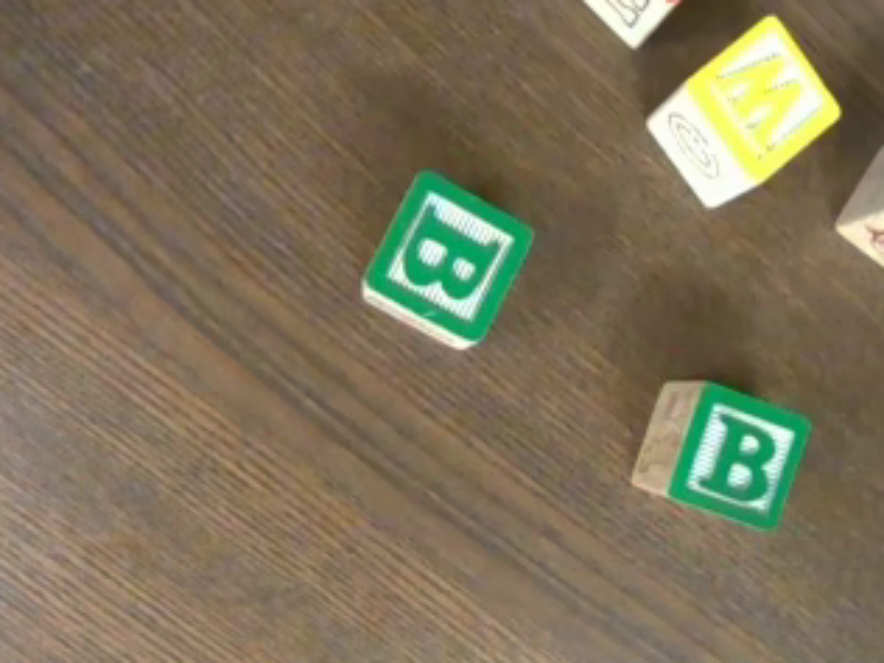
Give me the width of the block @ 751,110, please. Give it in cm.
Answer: 3.9
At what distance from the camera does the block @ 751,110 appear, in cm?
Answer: 21.6
